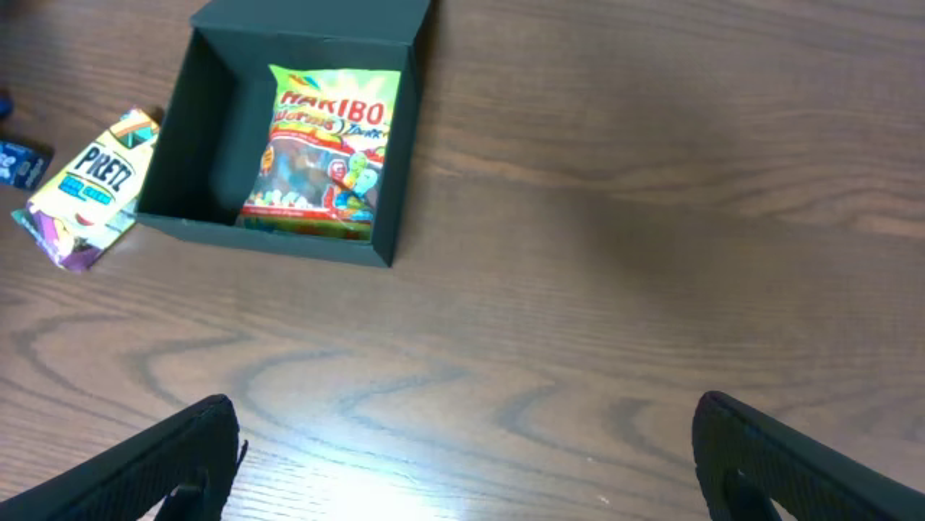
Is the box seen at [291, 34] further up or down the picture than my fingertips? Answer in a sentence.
The box seen at [291, 34] is further up in the picture.
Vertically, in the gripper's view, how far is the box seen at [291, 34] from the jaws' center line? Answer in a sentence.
The up/down offset of the box from the tool axis, in the tool frame, is 8.0cm up.
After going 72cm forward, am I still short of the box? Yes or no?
no
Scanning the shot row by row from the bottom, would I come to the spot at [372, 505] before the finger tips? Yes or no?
Yes.
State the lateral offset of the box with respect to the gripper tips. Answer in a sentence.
The left/right displacement of the box relative to the tool tip is 14.6cm to the left.
